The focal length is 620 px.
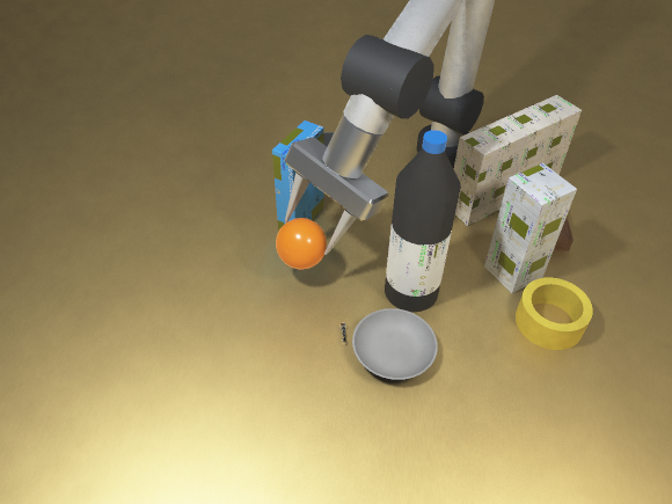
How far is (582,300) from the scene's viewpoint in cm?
95.0

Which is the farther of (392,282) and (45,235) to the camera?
(45,235)

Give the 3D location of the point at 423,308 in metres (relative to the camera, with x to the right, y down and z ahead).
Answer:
(0.139, 0.090, 0.989)

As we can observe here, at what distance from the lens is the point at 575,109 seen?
1092 mm

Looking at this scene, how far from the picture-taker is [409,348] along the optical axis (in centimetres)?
94.0

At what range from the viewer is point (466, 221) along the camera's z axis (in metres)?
1.119

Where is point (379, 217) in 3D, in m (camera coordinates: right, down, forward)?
(0.080, -0.064, 1.138)

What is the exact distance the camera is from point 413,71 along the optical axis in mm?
771

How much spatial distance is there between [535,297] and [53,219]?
2.809ft

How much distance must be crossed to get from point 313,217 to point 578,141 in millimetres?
599

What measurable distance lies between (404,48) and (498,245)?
36.5cm

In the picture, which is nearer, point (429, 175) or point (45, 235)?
point (429, 175)

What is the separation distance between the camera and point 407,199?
32.69 inches

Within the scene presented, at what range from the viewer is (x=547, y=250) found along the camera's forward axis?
38.67 inches

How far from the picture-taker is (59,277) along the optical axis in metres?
1.029

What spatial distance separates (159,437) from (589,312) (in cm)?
64.6

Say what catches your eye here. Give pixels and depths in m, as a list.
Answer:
- bottle (421,226): 0.851 m
- box (511,153): 1.048 m
- bowl (394,343): 0.945 m

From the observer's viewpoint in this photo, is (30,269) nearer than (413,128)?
Yes
